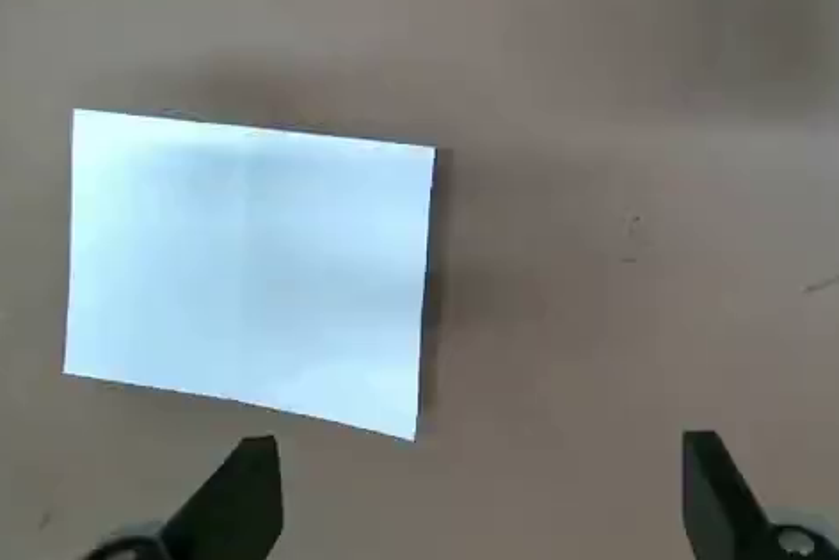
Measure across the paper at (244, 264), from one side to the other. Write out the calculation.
True span ≈ 20.6 cm
Opposite edges: (231, 398), (259, 129)
Span in the image = √((259 − 231)² + (398 − 129)²) = 270 px
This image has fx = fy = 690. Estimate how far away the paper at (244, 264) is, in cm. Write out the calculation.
Depth = focal length × true span / span in the image = 690 × 20.6 / 270 = 52.6 cm
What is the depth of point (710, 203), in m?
0.447
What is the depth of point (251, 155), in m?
0.497
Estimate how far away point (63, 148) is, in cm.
52.6
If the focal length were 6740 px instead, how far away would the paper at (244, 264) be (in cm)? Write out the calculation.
Depth = focal length × true span / span in the image = 6740 × 20.6 / 270 = 514.2 cm
